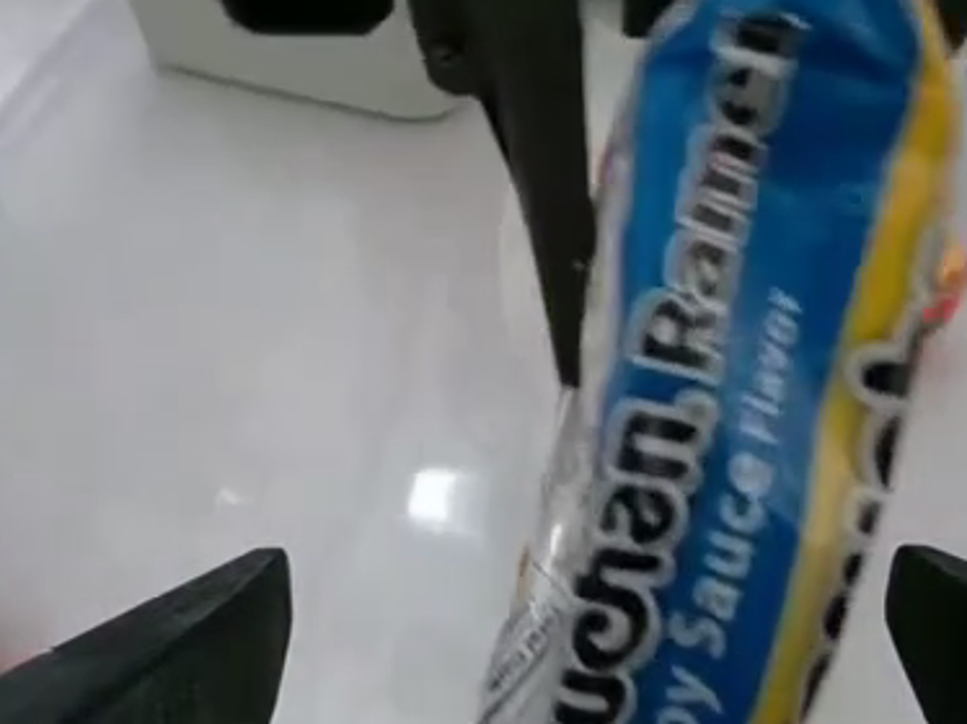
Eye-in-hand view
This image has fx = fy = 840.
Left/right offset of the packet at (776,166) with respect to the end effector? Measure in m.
Right: 0.013 meters.
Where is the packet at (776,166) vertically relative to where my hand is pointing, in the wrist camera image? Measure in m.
Up: 0.054 meters.
